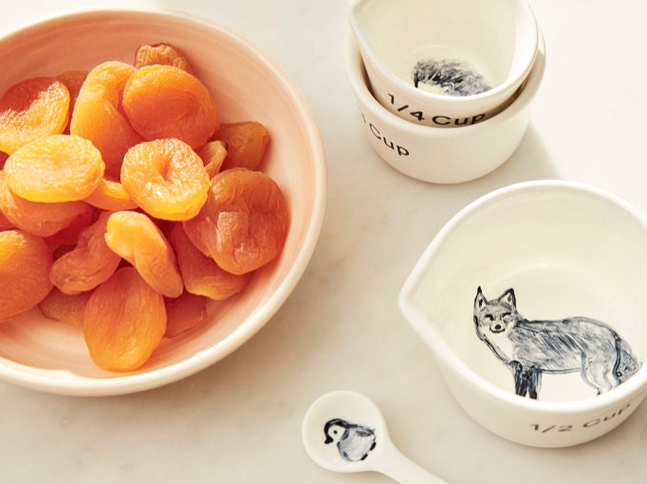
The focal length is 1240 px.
Operator: how long the dried apricot near (x=104, y=113) is?
Robot: The real-world length of the dried apricot near (x=104, y=113) comes to approximately 3.6 cm.
Operator: What depth would a depth sensor at the camera report for the dried apricot near (x=104, y=113)?
Robot: The camera is separated from the dried apricot near (x=104, y=113) by 39.4 cm.
